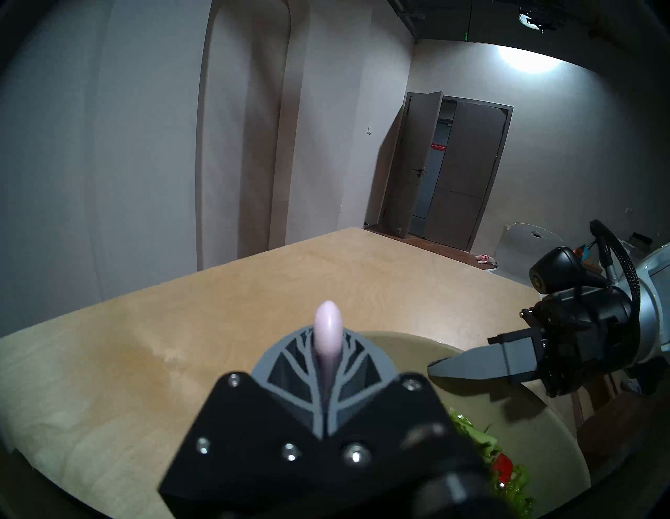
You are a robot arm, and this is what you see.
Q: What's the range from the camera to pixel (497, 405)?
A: 181 millimetres.
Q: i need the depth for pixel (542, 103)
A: 2934 millimetres.
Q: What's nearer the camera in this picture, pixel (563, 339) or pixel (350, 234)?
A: Pixel (563, 339).
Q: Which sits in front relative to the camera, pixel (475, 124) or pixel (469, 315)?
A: Pixel (469, 315).
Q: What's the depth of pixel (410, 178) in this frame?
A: 4035 millimetres.
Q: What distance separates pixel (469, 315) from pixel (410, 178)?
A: 3982 millimetres.
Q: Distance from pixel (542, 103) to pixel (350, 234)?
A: 4223 millimetres.
